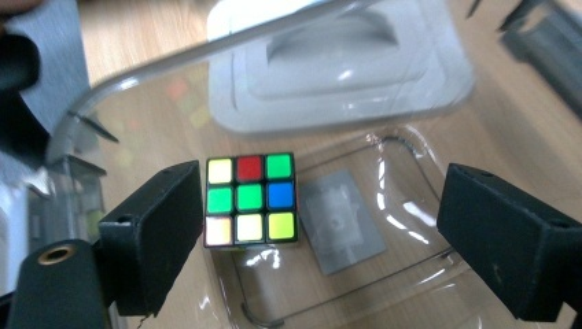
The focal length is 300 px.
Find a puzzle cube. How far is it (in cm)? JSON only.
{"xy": [251, 200], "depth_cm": 17.8}
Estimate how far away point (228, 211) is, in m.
0.18
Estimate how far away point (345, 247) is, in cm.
22.5
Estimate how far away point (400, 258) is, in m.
0.22
